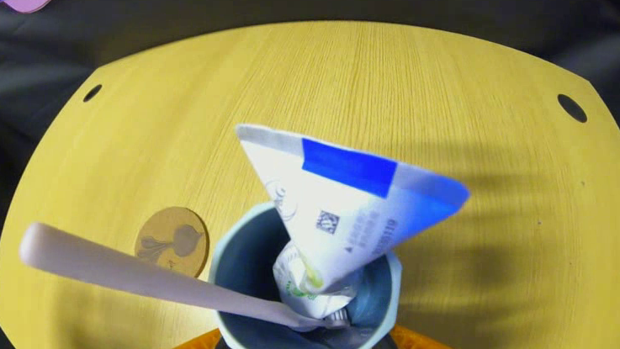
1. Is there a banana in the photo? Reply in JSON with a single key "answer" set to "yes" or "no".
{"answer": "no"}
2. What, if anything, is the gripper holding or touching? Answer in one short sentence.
The orange gripper parts at the bottom edge appear to be on either side of a blue-grey cup.
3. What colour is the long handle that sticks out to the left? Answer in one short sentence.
The long handle is a pale pinkish grey.
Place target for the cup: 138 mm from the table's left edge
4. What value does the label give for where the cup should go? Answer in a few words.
138 mm
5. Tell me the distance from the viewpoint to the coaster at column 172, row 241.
22.5 cm.
